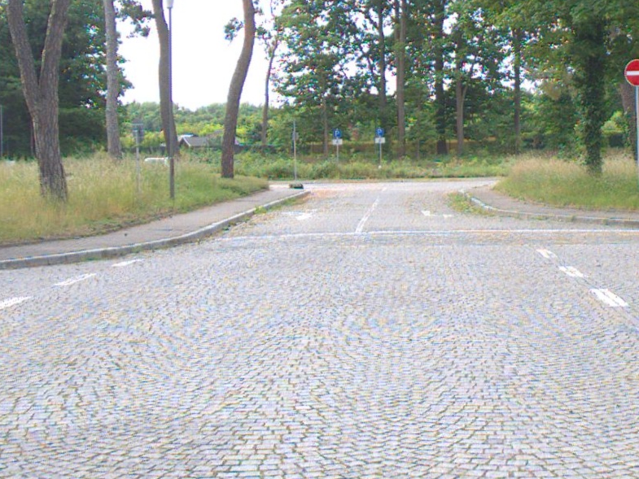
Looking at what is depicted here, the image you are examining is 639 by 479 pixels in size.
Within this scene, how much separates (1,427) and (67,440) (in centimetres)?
63

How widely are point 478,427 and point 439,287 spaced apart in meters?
7.04

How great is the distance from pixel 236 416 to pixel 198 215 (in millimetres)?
24545

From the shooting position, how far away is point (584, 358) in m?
9.46

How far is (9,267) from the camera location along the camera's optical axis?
796 inches

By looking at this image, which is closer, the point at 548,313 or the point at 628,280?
the point at 548,313

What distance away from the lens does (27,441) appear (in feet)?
23.9

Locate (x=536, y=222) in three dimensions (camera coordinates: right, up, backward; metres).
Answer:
(4.66, 0.33, -28.01)

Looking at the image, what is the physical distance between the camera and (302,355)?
386 inches

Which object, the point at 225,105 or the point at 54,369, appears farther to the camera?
the point at 225,105

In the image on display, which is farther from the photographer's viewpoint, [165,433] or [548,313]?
[548,313]

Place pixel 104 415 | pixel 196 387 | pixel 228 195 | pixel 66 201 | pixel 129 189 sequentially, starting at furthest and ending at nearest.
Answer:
pixel 228 195 > pixel 129 189 > pixel 66 201 > pixel 196 387 > pixel 104 415

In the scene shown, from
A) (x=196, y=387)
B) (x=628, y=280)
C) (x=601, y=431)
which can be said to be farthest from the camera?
(x=628, y=280)

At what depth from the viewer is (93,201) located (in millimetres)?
28754

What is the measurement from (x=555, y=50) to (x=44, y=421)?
30.6m

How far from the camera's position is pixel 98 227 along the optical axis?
26031 mm

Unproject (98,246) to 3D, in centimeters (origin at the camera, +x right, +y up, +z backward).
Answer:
(-375, -9, -2290)

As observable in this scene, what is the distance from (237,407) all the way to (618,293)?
654 cm

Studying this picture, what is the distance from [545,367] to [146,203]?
23585 millimetres

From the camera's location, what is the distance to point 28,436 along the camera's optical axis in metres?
7.45

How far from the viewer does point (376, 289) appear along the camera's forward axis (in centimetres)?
1429

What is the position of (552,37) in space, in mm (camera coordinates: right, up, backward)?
(5770, 4792, -32134)

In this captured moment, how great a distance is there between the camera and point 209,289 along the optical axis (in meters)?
14.9
